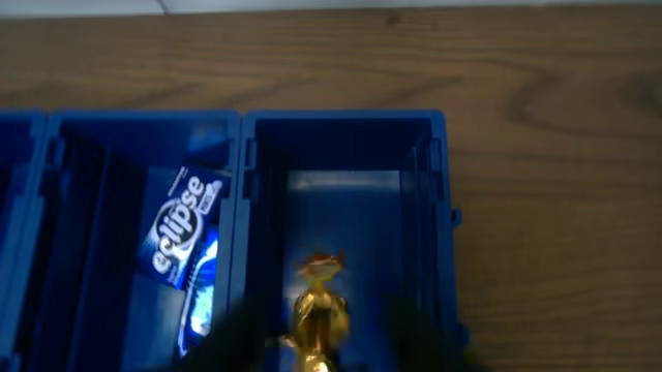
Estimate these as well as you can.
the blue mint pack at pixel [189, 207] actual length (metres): 0.07
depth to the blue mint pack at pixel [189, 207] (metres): 0.21
